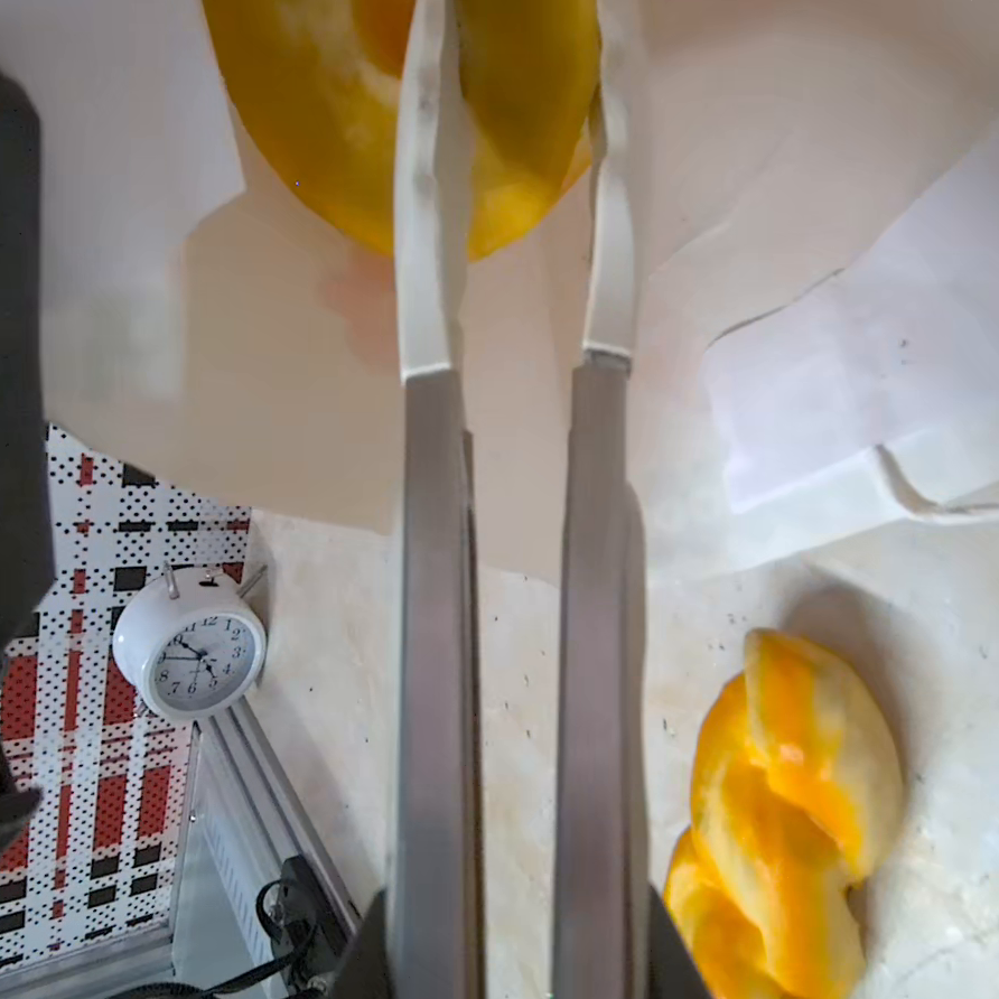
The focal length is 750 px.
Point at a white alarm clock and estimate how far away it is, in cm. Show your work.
Position in the image: (192, 628)
Opposite edges: (146, 584), (232, 701)
Size in the image = sqrt((232 - 146)^2 + (701 - 584)^2) = 145 px
Real size: about 9.4 cm
Distance from the camera = focal length * real size / size in the image = 750 * 9.4 / 145 = 48.6 cm
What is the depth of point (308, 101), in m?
0.138
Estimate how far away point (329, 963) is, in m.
0.400
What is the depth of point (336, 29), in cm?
13.3
